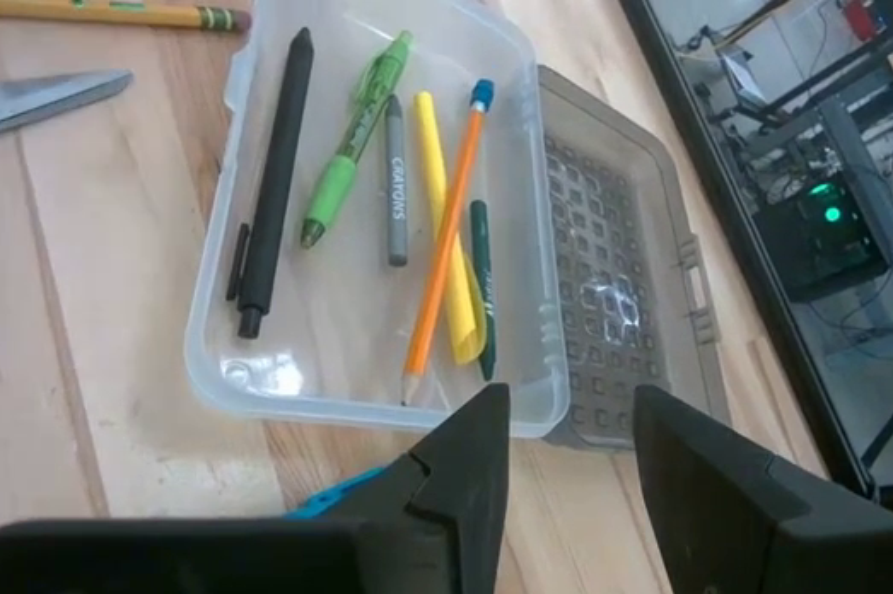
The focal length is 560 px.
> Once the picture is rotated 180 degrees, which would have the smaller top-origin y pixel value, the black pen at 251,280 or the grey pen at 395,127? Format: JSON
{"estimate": "the black pen"}
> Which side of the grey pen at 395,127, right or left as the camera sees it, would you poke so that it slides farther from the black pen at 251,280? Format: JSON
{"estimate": "left"}
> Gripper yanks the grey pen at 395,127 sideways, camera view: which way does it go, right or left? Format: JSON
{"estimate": "right"}
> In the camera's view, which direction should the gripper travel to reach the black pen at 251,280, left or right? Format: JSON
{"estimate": "left"}
